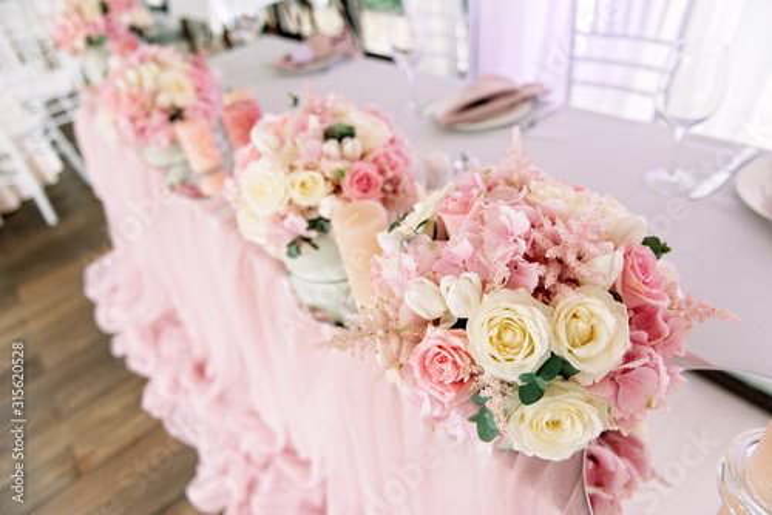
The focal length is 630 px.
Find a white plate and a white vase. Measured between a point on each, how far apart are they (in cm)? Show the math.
White plate: pixel (487, 122), depth ≈ 107.2 cm
White vase: pixel (320, 278), depth ≈ 80.2 cm
Difference across the image ≈ 36.5 cm
Depth difference = 107.2 - 80.2 = 27.0 cm
Straight-line distance = sqrt(difference across the image^2 + depth difference^2) = sqrt(36.5^2 + 27.0^2) = 45.4 cm
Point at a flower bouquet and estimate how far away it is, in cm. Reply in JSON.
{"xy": [525, 312], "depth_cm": 47.6}
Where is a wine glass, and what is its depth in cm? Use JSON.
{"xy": [687, 104], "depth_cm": 81.0}
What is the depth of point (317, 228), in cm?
74.8
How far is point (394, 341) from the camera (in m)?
0.530
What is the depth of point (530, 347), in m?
0.475
